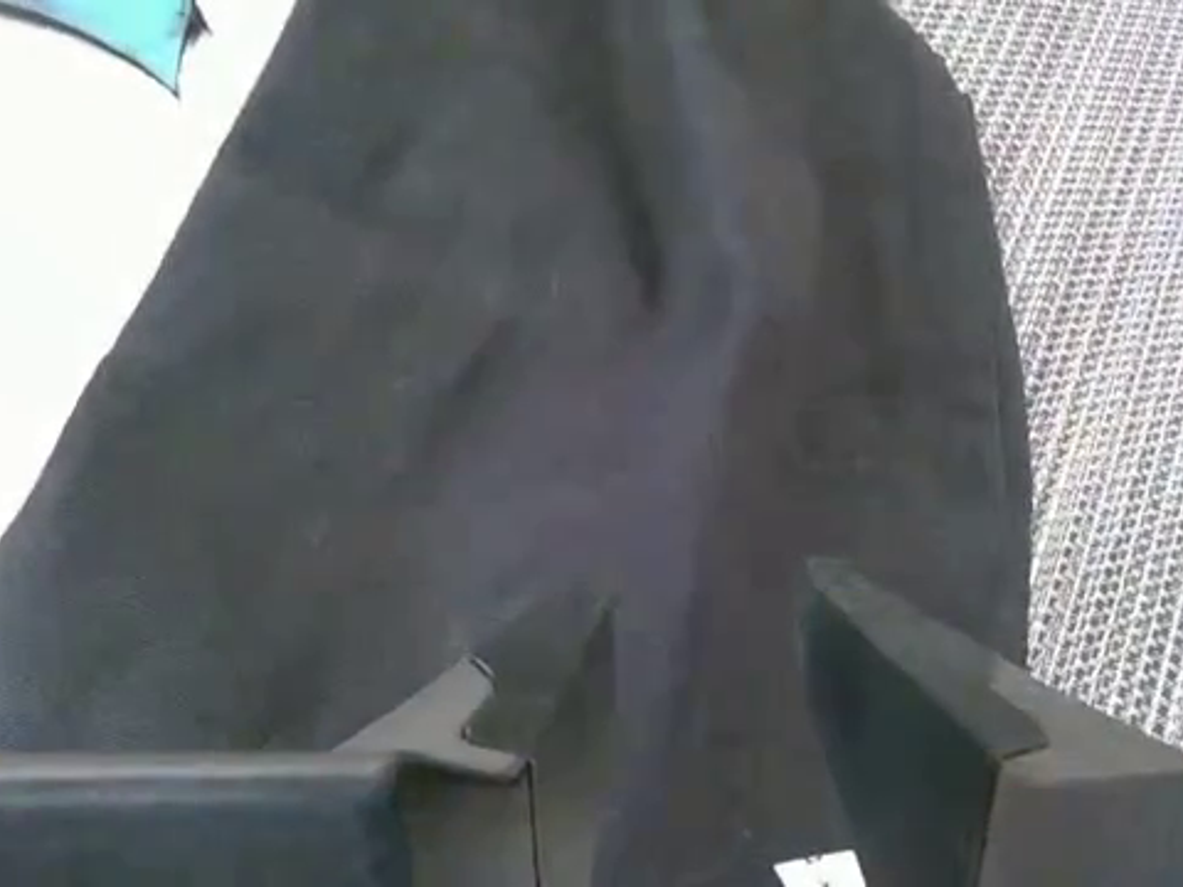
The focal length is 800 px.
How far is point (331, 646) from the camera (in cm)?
14.8
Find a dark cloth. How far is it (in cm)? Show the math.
Location: (565, 336)
Edge pixels: (57, 443), (1024, 443)
Size in pixels = 1024 - 57 = 967 px
Actual size ≈ 22.6 cm
Depth = focal length * actual size / size in pixels = 800 * 22.6 / 967 = 18.7 cm
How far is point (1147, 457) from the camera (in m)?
0.241
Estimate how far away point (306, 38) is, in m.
0.170
